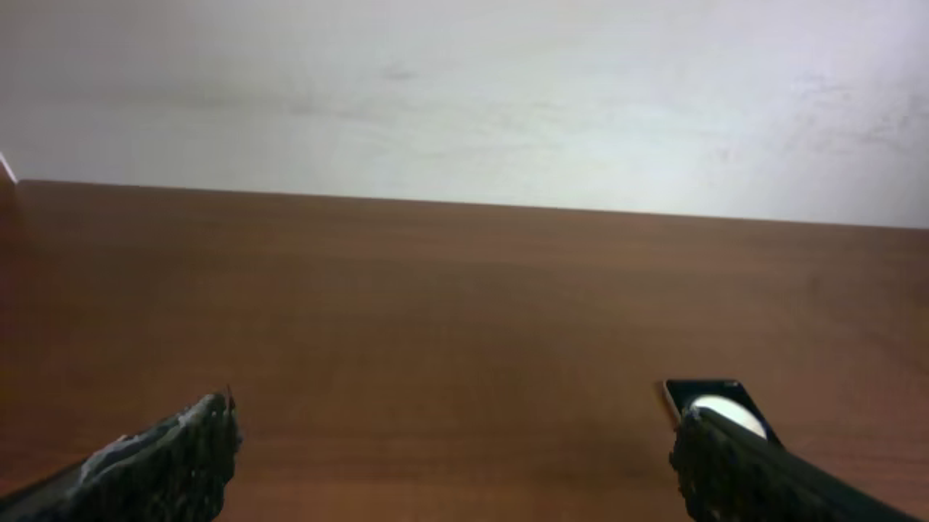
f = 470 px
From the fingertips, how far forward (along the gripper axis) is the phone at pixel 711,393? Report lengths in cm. 23.9
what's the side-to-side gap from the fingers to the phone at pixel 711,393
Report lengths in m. right by 0.210
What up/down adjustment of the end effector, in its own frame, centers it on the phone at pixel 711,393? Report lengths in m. down by 0.205
